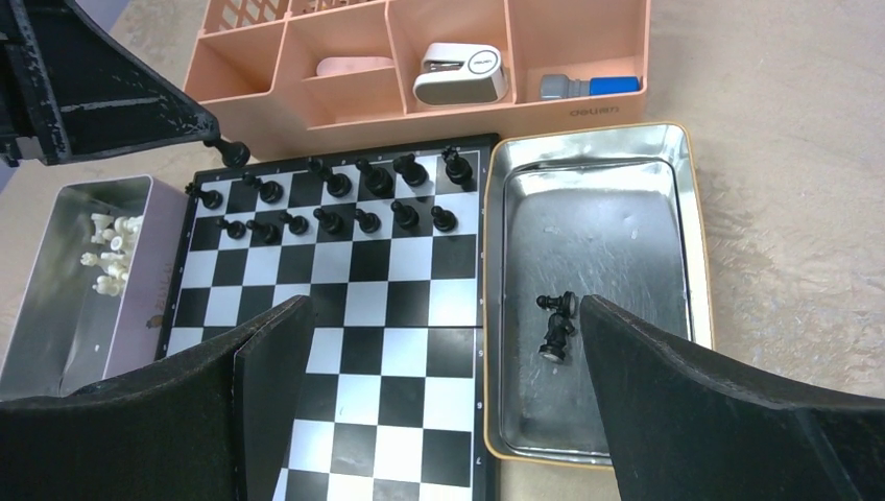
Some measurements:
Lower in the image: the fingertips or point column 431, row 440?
point column 431, row 440
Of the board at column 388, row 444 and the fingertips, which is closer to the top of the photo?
the fingertips
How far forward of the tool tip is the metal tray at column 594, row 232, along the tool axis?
approx. 0.119m
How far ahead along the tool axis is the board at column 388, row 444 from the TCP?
approx. 0.005m
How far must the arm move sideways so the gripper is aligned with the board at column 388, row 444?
0.038m left
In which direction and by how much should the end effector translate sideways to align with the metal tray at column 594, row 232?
0.097m right
